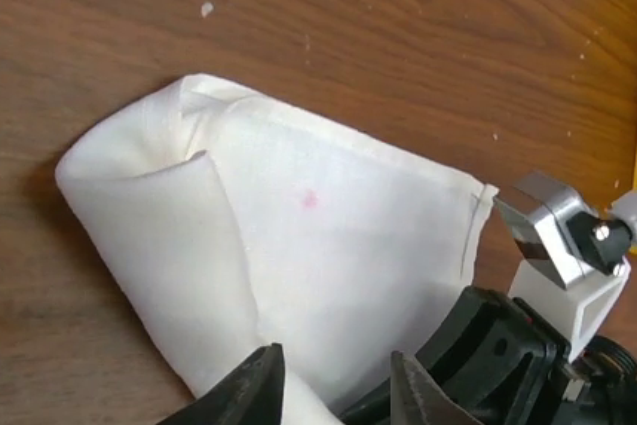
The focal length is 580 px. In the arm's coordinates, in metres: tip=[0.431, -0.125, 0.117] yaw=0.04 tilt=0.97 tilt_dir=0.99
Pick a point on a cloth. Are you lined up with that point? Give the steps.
Cloth: at (250, 220)
Going straight down, the gripper lands at: (198, 316)
Gap right in the picture ≈ 0.034 m
Gap up in the picture ≈ 0.034 m
Picture right, in the arm's axes = (cos(yaw), sin(yaw)) = (cos(0.04), sin(0.04)) = (0.999, 0.040)
Picture up, in the arm's axes = (-sin(yaw), cos(yaw)) = (-0.040, 0.999)
Move = gap right * picture right + gap up * picture up = 0.034 * (0.999, 0.040) + 0.034 * (-0.040, 0.999) = (0.033, 0.035) m
Target = tip + move = (0.431, -0.125) + (0.033, 0.035) = (0.464, -0.090) m
Length of the move = sqrt(0.033^2 + 0.035^2) = 0.048 m
Lined up (within 0.02 m)? 0.048 >= 0.02, so no
